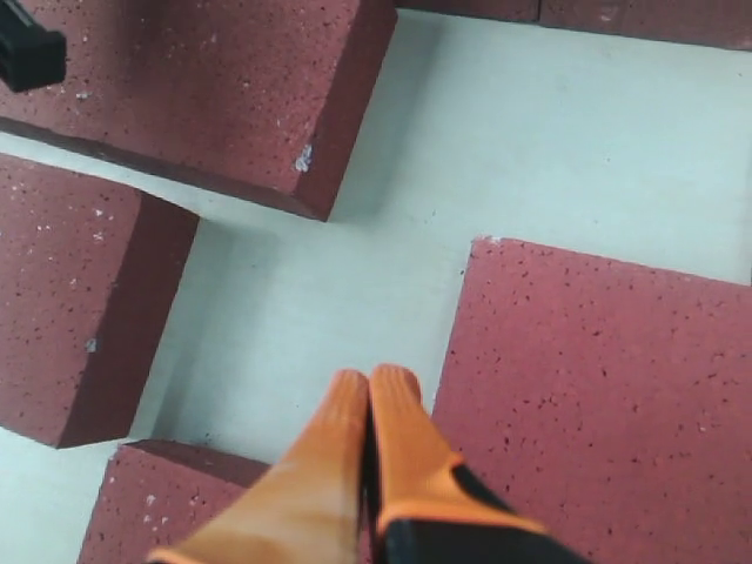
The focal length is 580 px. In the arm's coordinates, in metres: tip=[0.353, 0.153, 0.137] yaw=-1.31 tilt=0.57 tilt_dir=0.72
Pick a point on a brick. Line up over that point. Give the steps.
Brick: at (95, 252)
Where the gripper would land: (442, 381)
Error right in the picture: about -0.161 m
Error up in the picture: about 0.053 m
Picture right, in the arm's axes = (cos(yaw), sin(yaw)) = (cos(-1.31), sin(-1.31)) = (0.258, -0.966)
Picture up, in the arm's axes = (-sin(yaw), cos(yaw)) = (0.966, 0.258)
Move = error right * picture right + error up * picture up = -0.161 * (0.258, -0.966) + 0.053 * (0.966, 0.258) = (0.010, 0.169) m
New position = tip + move = (0.353, 0.153) + (0.010, 0.169) = (0.363, 0.322) m
Distance to move = sqrt(0.010^2 + 0.169^2) = 0.169 m
Already lined up (within 0.02 m)? 0.169 >= 0.02, so no
